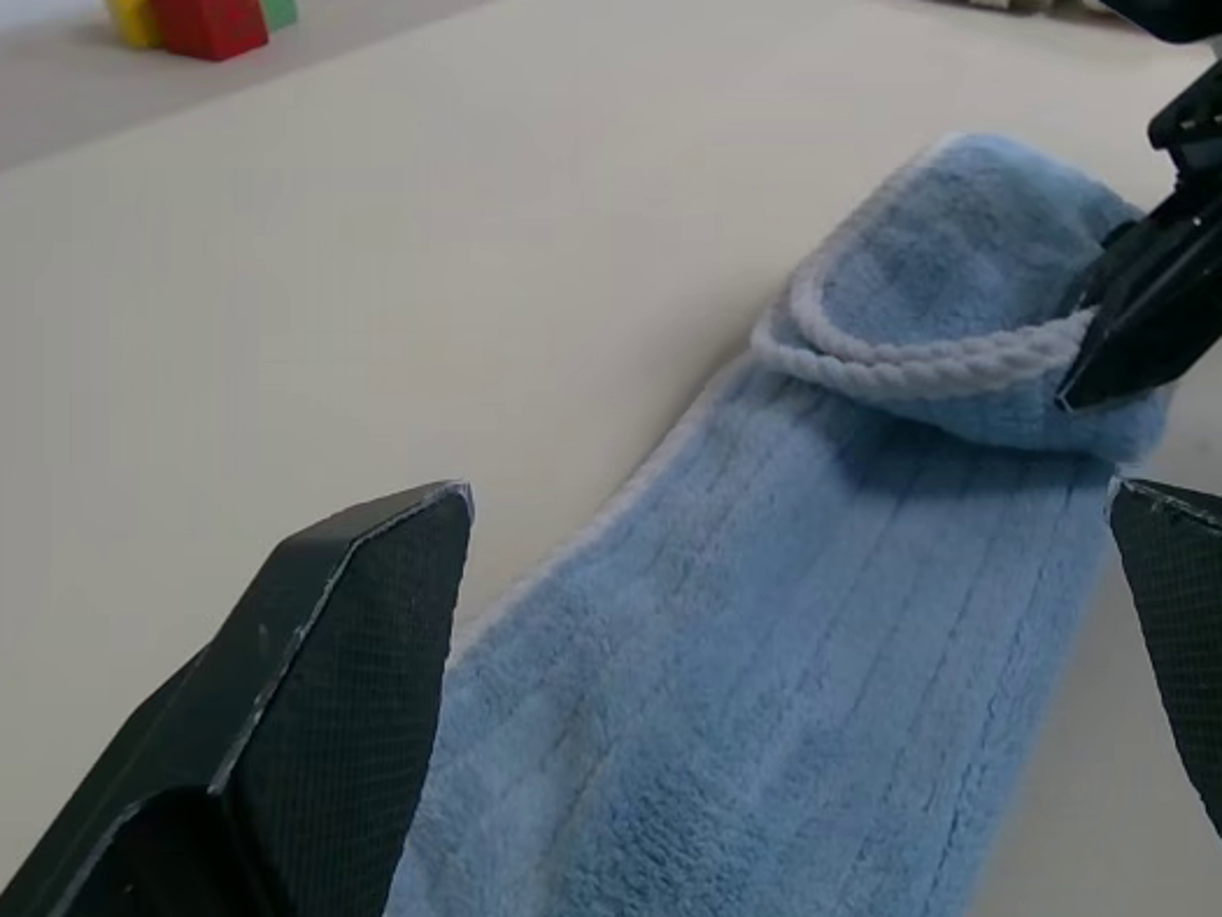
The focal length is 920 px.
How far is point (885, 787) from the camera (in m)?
0.17
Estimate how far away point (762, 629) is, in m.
0.19
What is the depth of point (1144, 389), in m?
0.21
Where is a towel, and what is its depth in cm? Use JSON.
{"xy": [734, 741], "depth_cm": 17.2}
